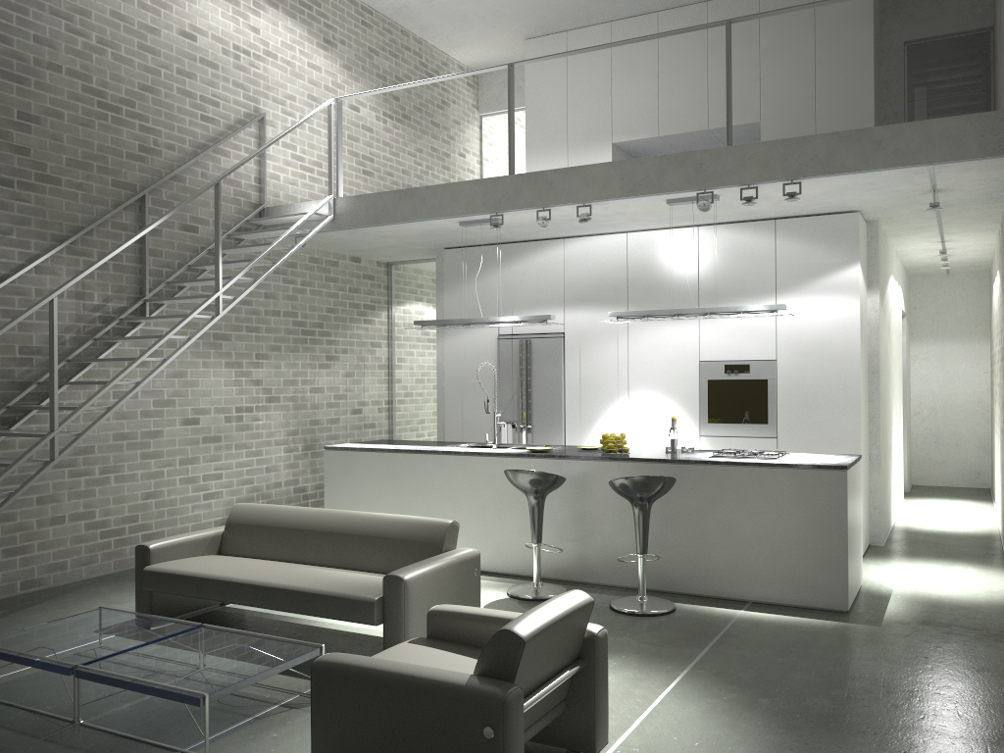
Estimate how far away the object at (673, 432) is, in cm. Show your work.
Edges: (672, 416), (672, 454)
Real size ≈ 30.3 cm
Size in pixels = 454 - 416 = 38 px
Focal length ≈ 870 px
Distance from the camera = focal length · real size / size in pixels = 870 · 30.3 / 38 = 693.7 cm
